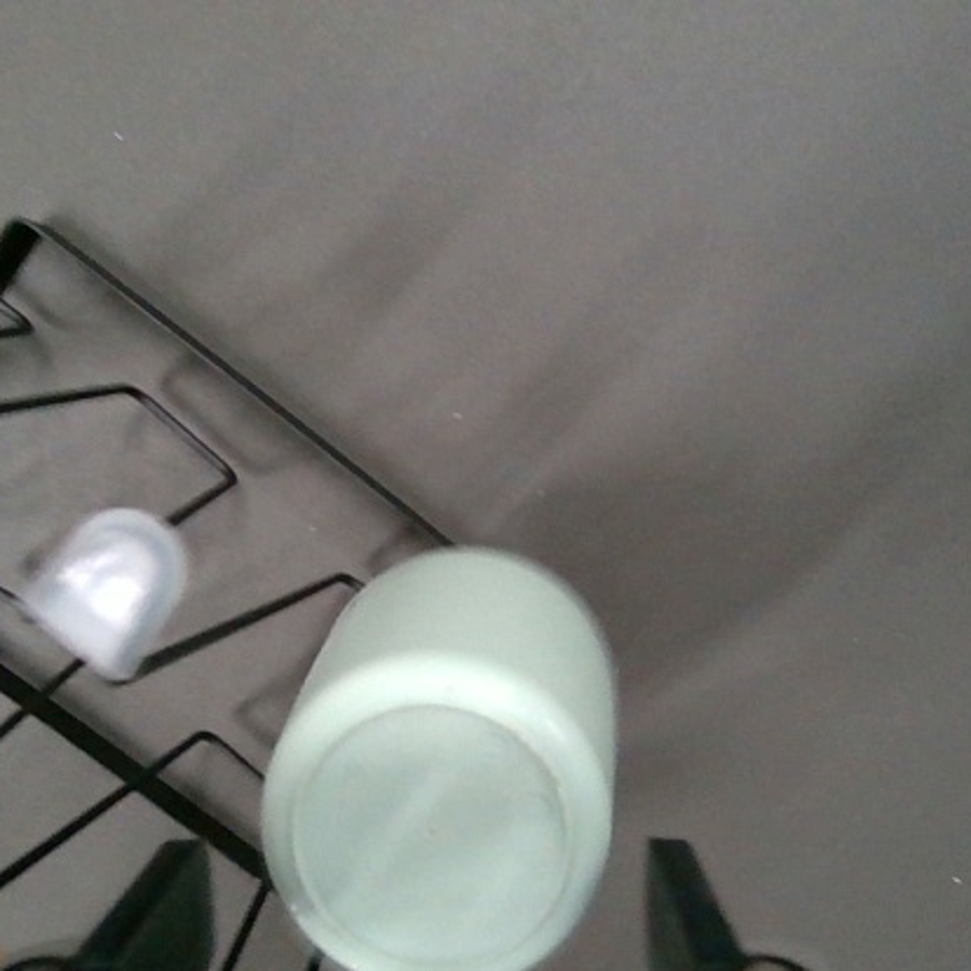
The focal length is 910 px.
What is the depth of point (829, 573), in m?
0.30
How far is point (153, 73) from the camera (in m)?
0.27
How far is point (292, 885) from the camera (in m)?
0.15
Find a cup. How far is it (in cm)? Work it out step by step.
Pixel: (442, 800)
Opposite edges: (295, 705), (608, 839)
Span in pixels = √((608 − 295)² + (839 − 705)²) = 340 px
Actual span ≈ 5.5 cm
Distance = focal length × actual span ÷ span in pixels = 910 × 5.5 ÷ 340 = 14.7 cm
